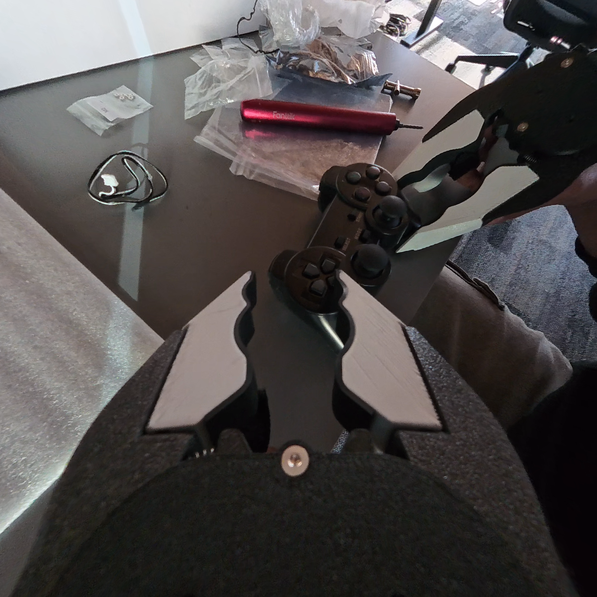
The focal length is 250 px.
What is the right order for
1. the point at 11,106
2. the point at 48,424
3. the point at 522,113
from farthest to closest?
1. the point at 11,106
2. the point at 522,113
3. the point at 48,424

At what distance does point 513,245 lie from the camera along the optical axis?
1.23m

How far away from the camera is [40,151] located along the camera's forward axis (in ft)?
0.69

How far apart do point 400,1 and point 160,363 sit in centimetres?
319.9

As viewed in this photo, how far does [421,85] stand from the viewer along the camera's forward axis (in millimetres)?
333

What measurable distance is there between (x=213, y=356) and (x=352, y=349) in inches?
1.80

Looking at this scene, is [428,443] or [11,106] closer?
[428,443]

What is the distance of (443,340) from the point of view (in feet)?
1.19

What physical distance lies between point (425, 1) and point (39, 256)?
331.6cm

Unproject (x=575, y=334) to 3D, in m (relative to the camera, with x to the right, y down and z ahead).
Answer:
(1.205, 0.155, 1.089)

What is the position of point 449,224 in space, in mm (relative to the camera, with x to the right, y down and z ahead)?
(117, -58, 195)

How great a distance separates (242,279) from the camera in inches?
4.84

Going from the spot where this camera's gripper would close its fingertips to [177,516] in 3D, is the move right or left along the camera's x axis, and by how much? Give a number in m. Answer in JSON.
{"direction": "left", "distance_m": 0.021}

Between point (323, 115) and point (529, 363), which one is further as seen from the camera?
point (529, 363)

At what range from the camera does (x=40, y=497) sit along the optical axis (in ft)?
0.44

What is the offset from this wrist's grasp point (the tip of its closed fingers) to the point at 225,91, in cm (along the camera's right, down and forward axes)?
(-7.1, -18.5, 8.9)

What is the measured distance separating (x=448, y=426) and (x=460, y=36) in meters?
3.07

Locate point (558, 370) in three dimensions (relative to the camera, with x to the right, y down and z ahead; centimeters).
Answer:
(37.5, 10.3, 36.1)

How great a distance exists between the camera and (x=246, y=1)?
0.939 feet

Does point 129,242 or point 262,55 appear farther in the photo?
point 262,55

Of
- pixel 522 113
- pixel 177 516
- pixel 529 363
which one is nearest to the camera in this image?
pixel 177 516

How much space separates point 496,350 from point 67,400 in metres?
0.47

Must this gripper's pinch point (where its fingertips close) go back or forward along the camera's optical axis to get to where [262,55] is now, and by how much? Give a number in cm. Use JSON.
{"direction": "forward", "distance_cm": 10.5}

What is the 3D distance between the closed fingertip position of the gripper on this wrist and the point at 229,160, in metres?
0.16

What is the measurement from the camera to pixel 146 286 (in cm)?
18.5

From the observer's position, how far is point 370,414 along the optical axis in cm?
6.6

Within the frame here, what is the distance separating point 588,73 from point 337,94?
21.2 centimetres
